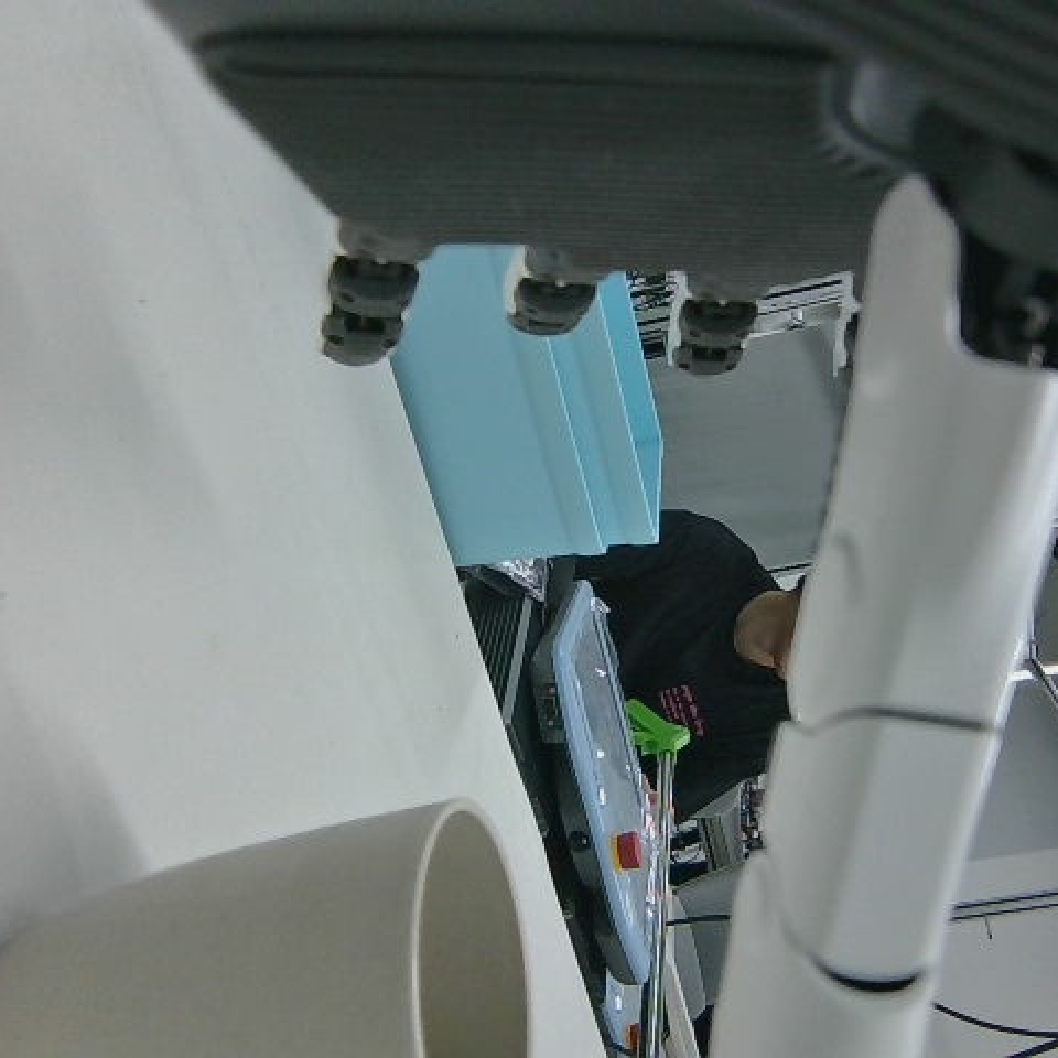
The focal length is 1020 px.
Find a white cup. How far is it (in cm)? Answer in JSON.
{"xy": [360, 937], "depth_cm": 19.2}
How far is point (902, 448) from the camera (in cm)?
8.2
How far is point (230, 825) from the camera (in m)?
0.326
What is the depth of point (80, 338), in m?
0.298
